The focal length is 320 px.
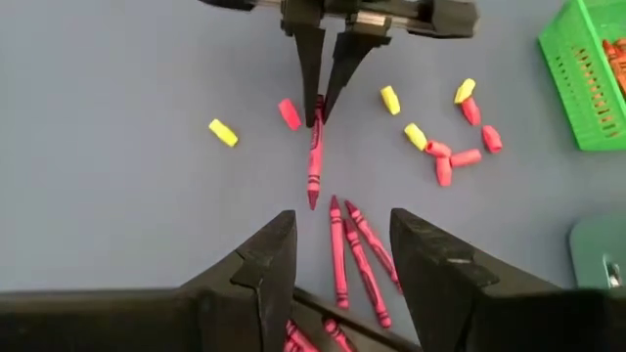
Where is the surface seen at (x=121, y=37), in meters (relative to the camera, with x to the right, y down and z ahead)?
(-0.169, -0.122, 0.280)

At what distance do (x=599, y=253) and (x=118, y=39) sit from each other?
1.436 ft

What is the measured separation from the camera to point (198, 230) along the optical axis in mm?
254

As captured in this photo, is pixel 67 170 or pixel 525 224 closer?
pixel 67 170

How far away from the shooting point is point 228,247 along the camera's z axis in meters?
0.254

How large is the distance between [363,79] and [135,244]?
23.9 centimetres

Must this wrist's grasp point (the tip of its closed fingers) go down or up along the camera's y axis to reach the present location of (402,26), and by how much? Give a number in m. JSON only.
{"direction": "up", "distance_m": 0.120}

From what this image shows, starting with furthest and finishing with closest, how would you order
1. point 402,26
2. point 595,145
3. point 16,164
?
point 595,145, point 16,164, point 402,26

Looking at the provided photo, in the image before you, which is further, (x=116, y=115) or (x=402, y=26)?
(x=116, y=115)

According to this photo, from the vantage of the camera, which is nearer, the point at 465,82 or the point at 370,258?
the point at 370,258

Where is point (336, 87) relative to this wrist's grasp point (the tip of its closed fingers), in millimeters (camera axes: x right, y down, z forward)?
(7, -82, 121)

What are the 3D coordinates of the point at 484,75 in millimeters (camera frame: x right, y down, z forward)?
(169, -97, 309)

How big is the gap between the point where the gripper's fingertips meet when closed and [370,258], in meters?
0.166

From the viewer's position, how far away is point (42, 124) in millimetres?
258

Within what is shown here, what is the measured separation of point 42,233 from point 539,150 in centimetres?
43.3

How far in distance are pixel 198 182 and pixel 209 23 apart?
0.148 metres

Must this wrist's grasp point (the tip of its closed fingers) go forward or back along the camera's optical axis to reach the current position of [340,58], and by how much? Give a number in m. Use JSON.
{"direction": "forward", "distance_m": 0.109}

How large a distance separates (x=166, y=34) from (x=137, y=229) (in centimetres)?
17.3

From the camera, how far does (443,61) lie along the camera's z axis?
0.308 metres

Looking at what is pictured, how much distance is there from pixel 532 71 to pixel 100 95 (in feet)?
1.329

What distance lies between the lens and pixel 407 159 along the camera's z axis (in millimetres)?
284

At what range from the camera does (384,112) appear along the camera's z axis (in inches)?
11.46

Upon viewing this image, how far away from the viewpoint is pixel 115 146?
0.855ft

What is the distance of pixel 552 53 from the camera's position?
308mm

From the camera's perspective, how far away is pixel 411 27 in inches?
8.52

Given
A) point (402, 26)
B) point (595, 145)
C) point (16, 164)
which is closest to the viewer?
point (402, 26)

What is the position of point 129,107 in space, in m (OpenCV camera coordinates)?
(-0.155, -0.058, 0.268)
